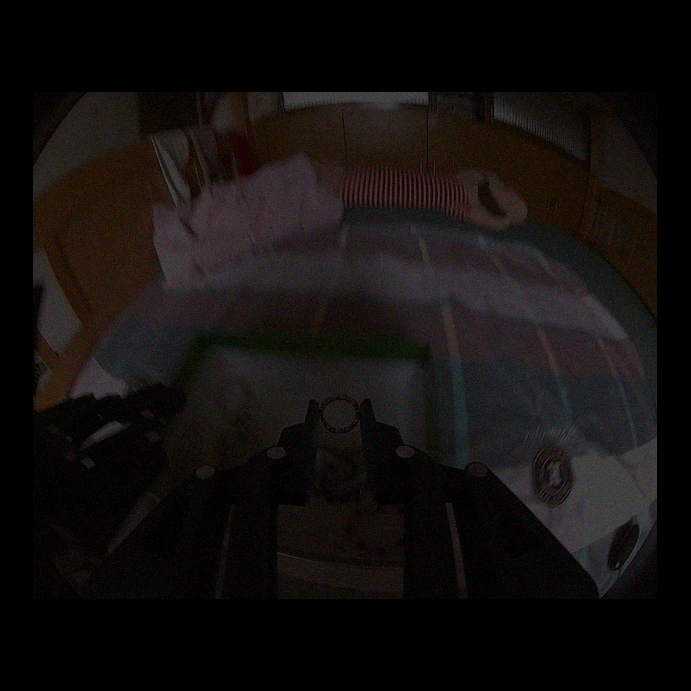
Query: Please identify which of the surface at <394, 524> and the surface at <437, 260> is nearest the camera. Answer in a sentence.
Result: Comparing the surface at <394, 524> with the surface at <437, 260>, the nearer to the camera is the surface at <394, 524>.
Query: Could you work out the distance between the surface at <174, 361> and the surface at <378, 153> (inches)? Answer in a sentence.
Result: The surface at <174, 361> and the surface at <378, 153> sit about 44.7 inches from each other.
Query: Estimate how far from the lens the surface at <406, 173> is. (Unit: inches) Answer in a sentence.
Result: The surface at <406, 173> has a depth from the camera of 30.2 inches.
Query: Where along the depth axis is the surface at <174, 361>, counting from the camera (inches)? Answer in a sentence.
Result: The surface at <174, 361> has a depth from the camera of 13.1 inches.
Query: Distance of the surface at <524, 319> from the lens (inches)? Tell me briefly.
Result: The surface at <524, 319> sits 13.5 inches from the camera.
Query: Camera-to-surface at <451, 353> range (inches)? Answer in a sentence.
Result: The surface at <451, 353> has a depth from the camera of 12.1 inches.
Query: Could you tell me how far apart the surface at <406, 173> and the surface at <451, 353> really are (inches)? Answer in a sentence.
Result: Between the surface at <406, 173> and the surface at <451, 353>, the distance is 33.6 inches.
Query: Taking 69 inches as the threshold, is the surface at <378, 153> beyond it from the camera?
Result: no
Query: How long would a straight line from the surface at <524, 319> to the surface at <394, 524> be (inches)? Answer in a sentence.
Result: The estimated distance from the surface at <394, 524> to the surface at <524, 319> is 15.5 inches.
